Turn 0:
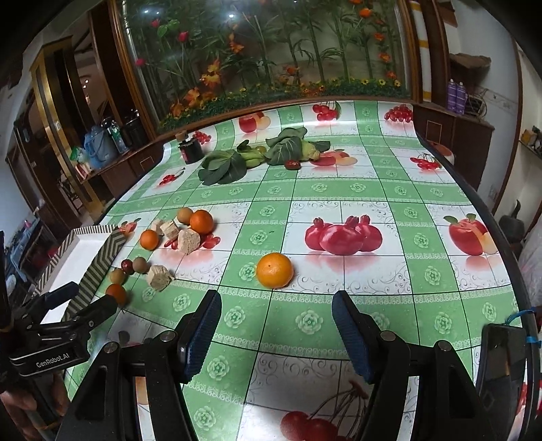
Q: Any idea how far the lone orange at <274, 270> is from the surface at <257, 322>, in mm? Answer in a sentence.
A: Going straight from the lone orange at <274, 270> to the surface at <257, 322> covers 49 mm.
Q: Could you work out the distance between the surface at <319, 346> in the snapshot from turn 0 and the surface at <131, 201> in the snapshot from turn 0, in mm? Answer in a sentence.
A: As the crow flies, the surface at <319, 346> in the snapshot from turn 0 to the surface at <131, 201> in the snapshot from turn 0 is 529 mm.
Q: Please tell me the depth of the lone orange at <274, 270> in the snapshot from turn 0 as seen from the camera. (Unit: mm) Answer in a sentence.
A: The z-distance from the camera to the lone orange at <274, 270> in the snapshot from turn 0 is 181 mm.
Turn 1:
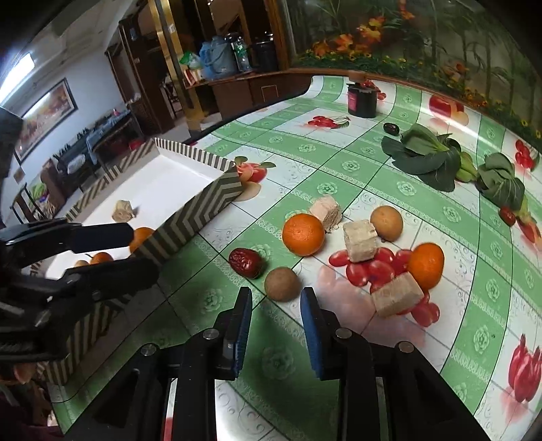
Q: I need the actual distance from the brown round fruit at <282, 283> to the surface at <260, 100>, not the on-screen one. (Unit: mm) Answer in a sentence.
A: The distance separating the brown round fruit at <282, 283> and the surface at <260, 100> is roughly 1437 mm.
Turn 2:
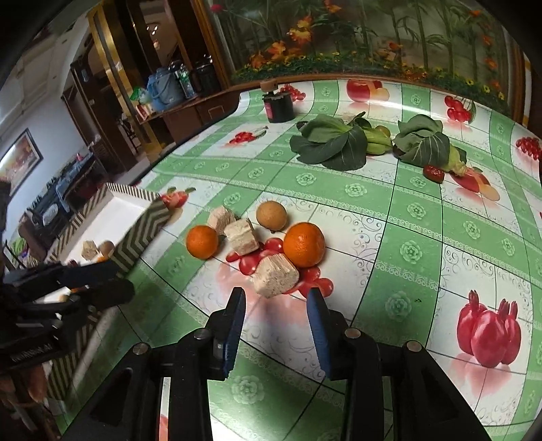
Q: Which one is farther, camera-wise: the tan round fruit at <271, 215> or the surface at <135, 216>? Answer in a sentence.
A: Out of the tan round fruit at <271, 215> and the surface at <135, 216>, the one further from the camera is the surface at <135, 216>.
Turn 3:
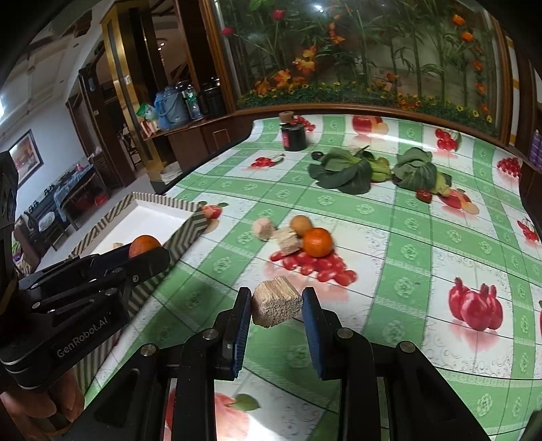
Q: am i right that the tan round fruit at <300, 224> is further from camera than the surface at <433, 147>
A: No.
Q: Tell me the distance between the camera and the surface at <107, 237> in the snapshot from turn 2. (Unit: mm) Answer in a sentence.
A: The depth at the surface at <107, 237> in the snapshot from turn 2 is 254 mm.
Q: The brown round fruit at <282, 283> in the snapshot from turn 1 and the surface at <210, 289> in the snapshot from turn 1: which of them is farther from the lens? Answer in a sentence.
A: Between the surface at <210, 289> in the snapshot from turn 1 and the brown round fruit at <282, 283> in the snapshot from turn 1, the one that lies farther from the camera is the surface at <210, 289> in the snapshot from turn 1.
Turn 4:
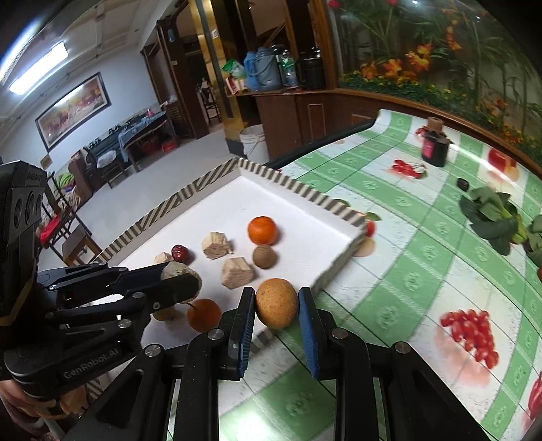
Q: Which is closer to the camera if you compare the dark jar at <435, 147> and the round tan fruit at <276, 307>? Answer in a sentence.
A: Between the round tan fruit at <276, 307> and the dark jar at <435, 147>, the nearer to the camera turns out to be the round tan fruit.
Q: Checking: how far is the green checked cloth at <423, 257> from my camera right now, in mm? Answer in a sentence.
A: The z-distance from the camera to the green checked cloth at <423, 257> is 185 mm.
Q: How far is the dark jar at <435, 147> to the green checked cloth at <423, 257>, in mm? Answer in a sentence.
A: The dark jar at <435, 147> and the green checked cloth at <423, 257> sit about 251 mm from each other.
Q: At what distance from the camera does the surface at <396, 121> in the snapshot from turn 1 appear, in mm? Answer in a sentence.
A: The distance between the lens and the surface at <396, 121> in the snapshot from turn 1 is 296 mm.
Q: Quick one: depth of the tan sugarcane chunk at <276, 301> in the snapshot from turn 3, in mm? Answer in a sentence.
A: Seen from the camera, the tan sugarcane chunk at <276, 301> in the snapshot from turn 3 lies at a depth of 107 mm.
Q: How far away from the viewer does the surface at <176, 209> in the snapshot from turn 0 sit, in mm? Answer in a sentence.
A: The surface at <176, 209> in the snapshot from turn 0 has a depth from the camera of 344 mm.
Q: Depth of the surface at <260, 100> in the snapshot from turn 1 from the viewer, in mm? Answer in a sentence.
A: The surface at <260, 100> in the snapshot from turn 1 appears at a camera distance of 1177 mm.
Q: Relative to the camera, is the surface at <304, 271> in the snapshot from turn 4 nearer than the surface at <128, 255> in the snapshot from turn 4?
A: Yes.
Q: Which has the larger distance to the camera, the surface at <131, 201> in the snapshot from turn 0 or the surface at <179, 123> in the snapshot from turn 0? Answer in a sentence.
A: For the surface at <131, 201> in the snapshot from turn 0 versus the surface at <179, 123> in the snapshot from turn 0, the deeper object is the surface at <179, 123> in the snapshot from turn 0.
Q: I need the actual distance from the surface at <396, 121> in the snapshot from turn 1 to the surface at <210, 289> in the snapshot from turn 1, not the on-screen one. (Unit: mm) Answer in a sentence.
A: Measured in 3D, the distance from the surface at <396, 121> in the snapshot from turn 1 to the surface at <210, 289> in the snapshot from turn 1 is 410 mm.
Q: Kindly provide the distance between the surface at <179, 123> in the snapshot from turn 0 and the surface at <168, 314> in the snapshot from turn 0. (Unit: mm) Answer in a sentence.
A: Between the surface at <179, 123> in the snapshot from turn 0 and the surface at <168, 314> in the snapshot from turn 0, the distance is 1413 mm.
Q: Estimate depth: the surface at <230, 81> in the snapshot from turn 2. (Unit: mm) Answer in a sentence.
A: Looking through the camera, the surface at <230, 81> in the snapshot from turn 2 is about 1060 mm away.
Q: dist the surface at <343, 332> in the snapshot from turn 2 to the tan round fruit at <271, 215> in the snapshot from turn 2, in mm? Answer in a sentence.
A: A straight line from the surface at <343, 332> in the snapshot from turn 2 to the tan round fruit at <271, 215> in the snapshot from turn 2 would be 116 mm long.
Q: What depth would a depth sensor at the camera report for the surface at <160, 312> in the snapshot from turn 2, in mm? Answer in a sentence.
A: The picture puts the surface at <160, 312> in the snapshot from turn 2 at a depth of 163 mm.
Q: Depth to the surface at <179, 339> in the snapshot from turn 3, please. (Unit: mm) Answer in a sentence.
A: Looking through the camera, the surface at <179, 339> in the snapshot from turn 3 is about 175 mm away.
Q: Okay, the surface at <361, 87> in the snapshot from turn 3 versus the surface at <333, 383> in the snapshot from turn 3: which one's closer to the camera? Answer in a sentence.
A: The surface at <361, 87> in the snapshot from turn 3 and the surface at <333, 383> in the snapshot from turn 3 differ in depth, and the closer of them is the surface at <333, 383> in the snapshot from turn 3.
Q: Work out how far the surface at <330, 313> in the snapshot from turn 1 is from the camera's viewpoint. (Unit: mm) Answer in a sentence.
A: From the look of it, the surface at <330, 313> in the snapshot from turn 1 is 95 mm from the camera.
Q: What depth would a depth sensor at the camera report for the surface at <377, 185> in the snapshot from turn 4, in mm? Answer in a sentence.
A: The surface at <377, 185> in the snapshot from turn 4 is at a depth of 276 mm.
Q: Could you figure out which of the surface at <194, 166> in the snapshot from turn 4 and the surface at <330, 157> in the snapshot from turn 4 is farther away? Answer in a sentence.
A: Between the surface at <194, 166> in the snapshot from turn 4 and the surface at <330, 157> in the snapshot from turn 4, the greater distance from the camera belongs to the surface at <194, 166> in the snapshot from turn 4.
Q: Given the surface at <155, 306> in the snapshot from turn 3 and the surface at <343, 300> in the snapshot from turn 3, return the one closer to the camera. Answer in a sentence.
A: For the surface at <155, 306> in the snapshot from turn 3 versus the surface at <343, 300> in the snapshot from turn 3, closer to the camera is the surface at <343, 300> in the snapshot from turn 3.
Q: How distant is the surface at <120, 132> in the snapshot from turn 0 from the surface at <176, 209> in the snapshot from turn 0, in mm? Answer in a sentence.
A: The surface at <176, 209> in the snapshot from turn 0 and the surface at <120, 132> in the snapshot from turn 0 are 1438 mm apart.
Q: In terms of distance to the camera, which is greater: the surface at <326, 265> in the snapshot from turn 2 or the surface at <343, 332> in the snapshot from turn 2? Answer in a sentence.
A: Given the surface at <326, 265> in the snapshot from turn 2 and the surface at <343, 332> in the snapshot from turn 2, the farther one from the lens is the surface at <326, 265> in the snapshot from turn 2.
